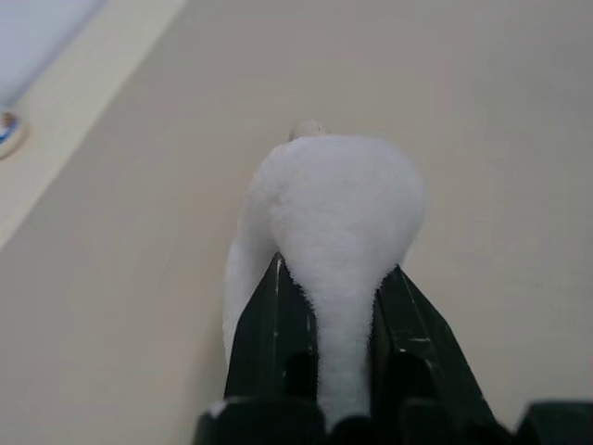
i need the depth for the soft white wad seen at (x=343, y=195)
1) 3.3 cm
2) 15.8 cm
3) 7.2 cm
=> 3)
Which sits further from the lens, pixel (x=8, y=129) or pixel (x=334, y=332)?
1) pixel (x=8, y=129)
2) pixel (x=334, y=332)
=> 1)
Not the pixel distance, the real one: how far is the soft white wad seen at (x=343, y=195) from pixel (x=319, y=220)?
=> 0.7 cm
